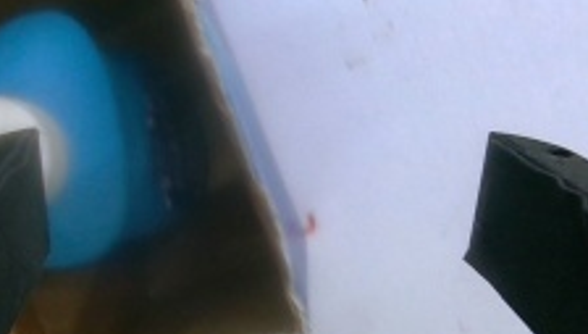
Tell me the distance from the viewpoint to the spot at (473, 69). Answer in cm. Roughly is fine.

33 cm

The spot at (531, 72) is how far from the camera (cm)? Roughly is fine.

33 cm

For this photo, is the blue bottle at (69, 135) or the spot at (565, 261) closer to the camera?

The spot at (565, 261)

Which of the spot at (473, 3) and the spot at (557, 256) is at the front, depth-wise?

The spot at (557, 256)

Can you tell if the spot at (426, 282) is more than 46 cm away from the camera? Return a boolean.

False

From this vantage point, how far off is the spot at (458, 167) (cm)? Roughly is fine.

34 cm

